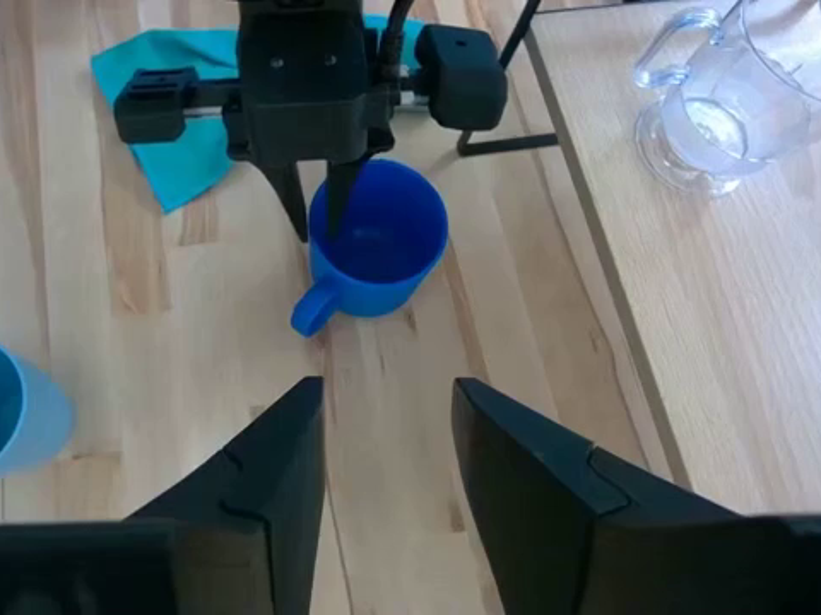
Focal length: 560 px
(1) Compute the distance between the fingertips and the mug located at (378, 241).
Solution: 31.6 cm.
